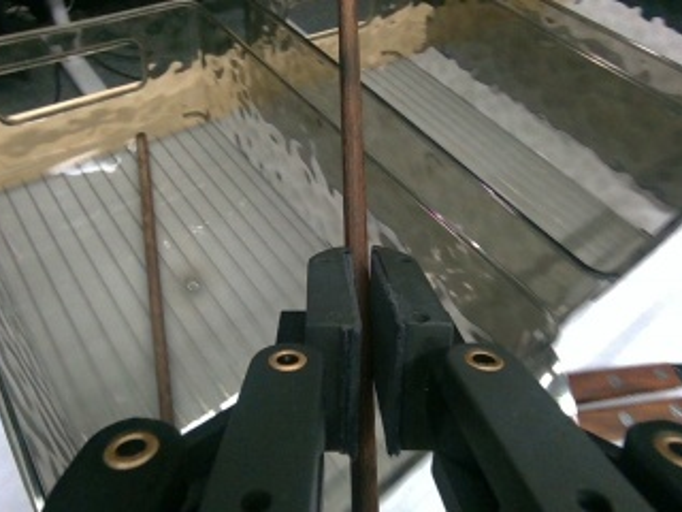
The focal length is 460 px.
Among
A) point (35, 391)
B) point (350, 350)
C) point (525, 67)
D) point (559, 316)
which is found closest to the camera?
point (350, 350)

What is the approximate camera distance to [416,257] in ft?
0.67

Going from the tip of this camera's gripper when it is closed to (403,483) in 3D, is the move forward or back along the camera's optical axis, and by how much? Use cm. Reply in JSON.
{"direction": "forward", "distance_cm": 7.8}

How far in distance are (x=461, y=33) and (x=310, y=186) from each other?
0.21 m

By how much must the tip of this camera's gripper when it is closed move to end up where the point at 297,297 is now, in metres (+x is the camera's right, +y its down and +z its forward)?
(-0.026, 0.014, 0.123)

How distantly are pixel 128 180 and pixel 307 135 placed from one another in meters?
0.12

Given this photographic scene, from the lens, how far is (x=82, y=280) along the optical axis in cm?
22.4

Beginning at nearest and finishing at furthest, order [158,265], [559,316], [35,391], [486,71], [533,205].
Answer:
1. [35,391]
2. [559,316]
3. [158,265]
4. [533,205]
5. [486,71]

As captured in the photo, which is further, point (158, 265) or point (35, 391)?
point (158, 265)

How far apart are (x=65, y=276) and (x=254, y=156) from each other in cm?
12.6

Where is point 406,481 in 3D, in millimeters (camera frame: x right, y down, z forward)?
(27, 93, 193)

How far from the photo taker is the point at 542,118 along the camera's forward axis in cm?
33.0

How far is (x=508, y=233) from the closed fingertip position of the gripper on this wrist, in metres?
0.11

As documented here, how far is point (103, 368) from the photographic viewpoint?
200 mm

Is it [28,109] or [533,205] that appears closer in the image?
[28,109]

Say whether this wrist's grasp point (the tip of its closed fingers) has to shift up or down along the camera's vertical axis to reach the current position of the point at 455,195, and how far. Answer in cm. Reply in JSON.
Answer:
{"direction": "up", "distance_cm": 3.5}

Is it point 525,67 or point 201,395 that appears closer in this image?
point 201,395

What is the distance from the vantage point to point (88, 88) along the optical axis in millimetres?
253

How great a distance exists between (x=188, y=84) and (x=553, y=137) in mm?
249

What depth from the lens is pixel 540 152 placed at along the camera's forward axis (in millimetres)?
341

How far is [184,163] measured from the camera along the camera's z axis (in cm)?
28.3

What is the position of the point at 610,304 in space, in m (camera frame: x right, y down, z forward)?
(0.152, 0.027, 0.267)

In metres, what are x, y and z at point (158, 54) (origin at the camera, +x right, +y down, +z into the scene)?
(-0.108, -0.119, 0.267)

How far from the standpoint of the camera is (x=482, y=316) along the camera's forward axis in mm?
186

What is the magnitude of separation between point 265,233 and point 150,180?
78 mm

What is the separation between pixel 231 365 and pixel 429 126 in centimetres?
22.8

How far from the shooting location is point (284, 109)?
23.7cm
